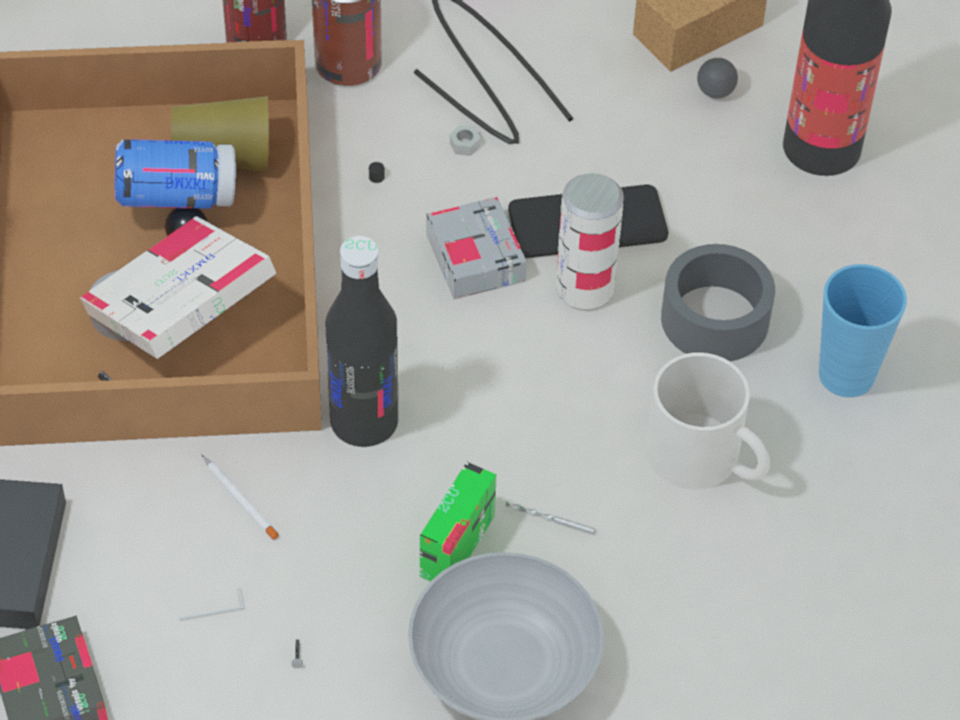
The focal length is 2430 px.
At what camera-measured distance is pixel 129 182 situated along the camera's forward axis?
7.100 ft

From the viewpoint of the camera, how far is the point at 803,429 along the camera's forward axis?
6.978 feet

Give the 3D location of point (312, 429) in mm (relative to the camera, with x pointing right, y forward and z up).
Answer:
(-146, 2113, -60)

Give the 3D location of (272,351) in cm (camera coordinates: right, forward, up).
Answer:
(-18.5, 216.3, 0.8)

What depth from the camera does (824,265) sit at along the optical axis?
2.24 meters

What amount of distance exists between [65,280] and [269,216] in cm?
19.7

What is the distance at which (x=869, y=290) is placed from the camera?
211.2 cm

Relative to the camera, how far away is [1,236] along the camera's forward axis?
2.24 meters

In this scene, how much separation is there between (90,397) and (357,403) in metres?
0.23

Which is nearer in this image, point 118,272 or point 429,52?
point 118,272

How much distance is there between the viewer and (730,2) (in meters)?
2.36

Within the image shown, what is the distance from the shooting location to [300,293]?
220.3cm

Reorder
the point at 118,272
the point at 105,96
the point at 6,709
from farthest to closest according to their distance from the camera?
the point at 105,96 → the point at 118,272 → the point at 6,709

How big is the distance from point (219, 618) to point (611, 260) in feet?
1.55

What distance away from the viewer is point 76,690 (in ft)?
6.32

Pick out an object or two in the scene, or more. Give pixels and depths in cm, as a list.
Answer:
- nut (465, 146): 230.1 cm
- box (177, 286): 211.3 cm

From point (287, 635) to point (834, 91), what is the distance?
0.71m
